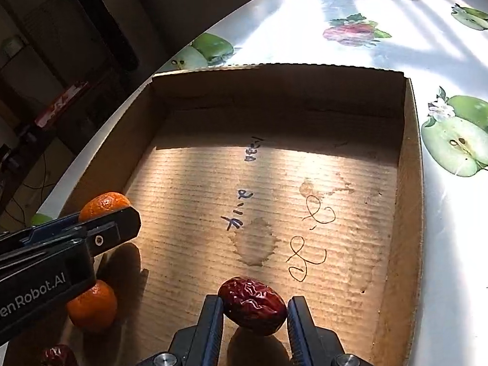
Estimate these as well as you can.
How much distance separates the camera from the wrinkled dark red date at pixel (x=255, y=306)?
119 millimetres

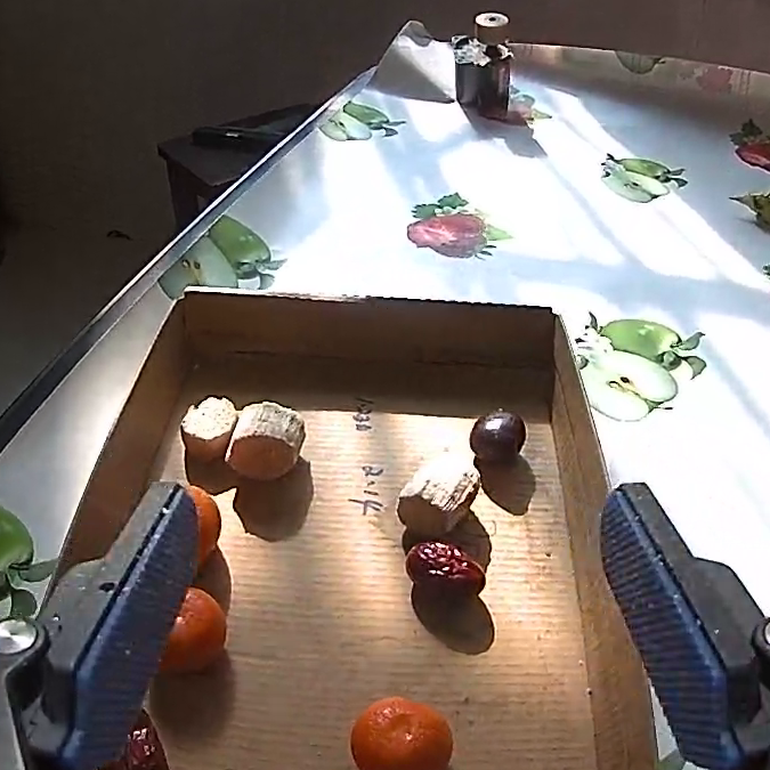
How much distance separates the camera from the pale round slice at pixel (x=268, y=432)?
295 millimetres

